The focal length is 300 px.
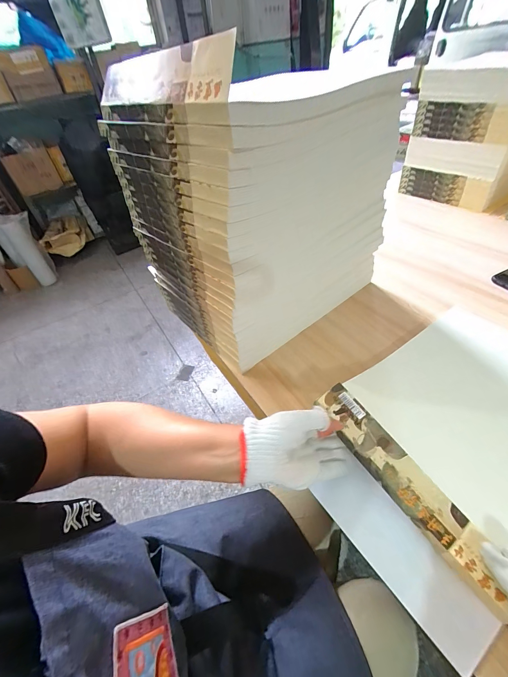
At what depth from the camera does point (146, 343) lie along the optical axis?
174.7 centimetres

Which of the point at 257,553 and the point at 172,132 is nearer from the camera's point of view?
the point at 172,132

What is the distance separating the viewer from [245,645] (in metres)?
0.359

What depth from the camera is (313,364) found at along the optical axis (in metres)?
0.506

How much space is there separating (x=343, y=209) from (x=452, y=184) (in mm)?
614

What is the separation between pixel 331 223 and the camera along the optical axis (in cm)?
46.6

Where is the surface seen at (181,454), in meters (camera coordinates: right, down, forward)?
(-0.075, 0.121, 0.308)

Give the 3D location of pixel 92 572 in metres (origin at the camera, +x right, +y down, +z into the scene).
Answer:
(-0.115, 0.168, 0.213)

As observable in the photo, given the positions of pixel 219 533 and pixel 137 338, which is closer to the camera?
pixel 219 533

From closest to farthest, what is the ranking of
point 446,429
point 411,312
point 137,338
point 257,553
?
1. point 446,429
2. point 257,553
3. point 411,312
4. point 137,338

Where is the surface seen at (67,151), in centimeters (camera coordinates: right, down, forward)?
(-133.6, -133.9, 212.6)

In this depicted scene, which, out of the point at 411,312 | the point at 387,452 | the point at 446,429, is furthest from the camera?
the point at 411,312

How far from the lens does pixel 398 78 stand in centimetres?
40.2

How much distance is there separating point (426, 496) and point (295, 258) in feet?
1.116

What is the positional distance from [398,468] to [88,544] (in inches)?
12.42

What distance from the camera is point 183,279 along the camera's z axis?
480 millimetres

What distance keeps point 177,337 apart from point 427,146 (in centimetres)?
142.0

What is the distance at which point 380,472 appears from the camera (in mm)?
343

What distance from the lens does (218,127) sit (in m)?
0.273

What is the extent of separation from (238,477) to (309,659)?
0.283 meters

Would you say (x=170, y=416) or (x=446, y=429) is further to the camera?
(x=446, y=429)

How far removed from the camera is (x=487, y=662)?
0.856ft

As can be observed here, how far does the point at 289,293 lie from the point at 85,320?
189.4cm
